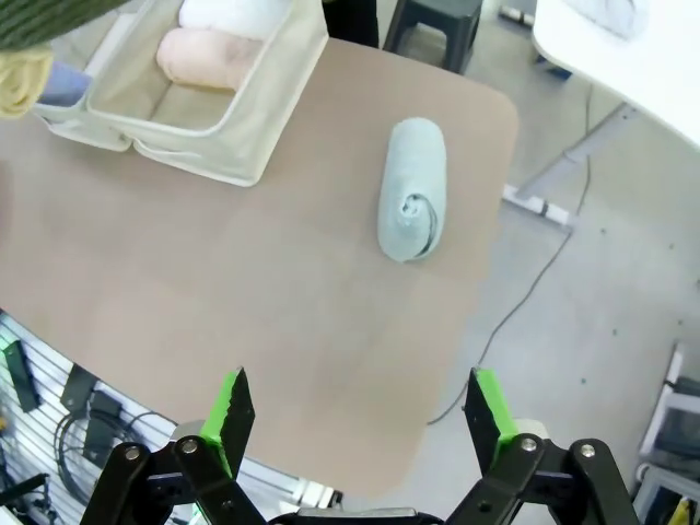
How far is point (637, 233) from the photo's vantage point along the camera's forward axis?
1.40 metres

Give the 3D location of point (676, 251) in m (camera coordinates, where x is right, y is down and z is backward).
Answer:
(1.487, -0.100, -1.381)

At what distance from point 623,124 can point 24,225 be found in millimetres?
1236

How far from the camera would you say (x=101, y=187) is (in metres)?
0.51

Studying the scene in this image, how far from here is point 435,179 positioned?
16.78 inches

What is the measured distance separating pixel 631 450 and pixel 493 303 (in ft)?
3.10

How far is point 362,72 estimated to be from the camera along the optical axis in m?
0.52

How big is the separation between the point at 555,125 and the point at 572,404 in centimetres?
114.8

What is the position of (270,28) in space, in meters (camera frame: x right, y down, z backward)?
(-0.108, -0.328, -0.458)

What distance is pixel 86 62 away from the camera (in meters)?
0.54

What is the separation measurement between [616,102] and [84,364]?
2.15 meters

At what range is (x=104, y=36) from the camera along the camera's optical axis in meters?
0.55

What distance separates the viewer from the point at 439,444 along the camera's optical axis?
1315 mm

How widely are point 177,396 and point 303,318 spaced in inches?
8.00

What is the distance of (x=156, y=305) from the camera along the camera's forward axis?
492mm

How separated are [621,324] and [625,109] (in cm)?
100.8

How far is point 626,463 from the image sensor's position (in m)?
1.27

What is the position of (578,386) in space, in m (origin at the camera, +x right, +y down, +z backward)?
(0.878, 0.440, -1.325)

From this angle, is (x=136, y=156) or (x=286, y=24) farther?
(x=136, y=156)

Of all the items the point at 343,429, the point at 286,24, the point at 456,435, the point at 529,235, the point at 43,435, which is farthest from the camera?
the point at 529,235

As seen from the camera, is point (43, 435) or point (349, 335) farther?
point (43, 435)

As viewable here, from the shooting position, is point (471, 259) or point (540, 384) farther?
point (540, 384)

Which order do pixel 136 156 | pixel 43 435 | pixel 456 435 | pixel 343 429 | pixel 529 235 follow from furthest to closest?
pixel 529 235 → pixel 456 435 → pixel 43 435 → pixel 136 156 → pixel 343 429
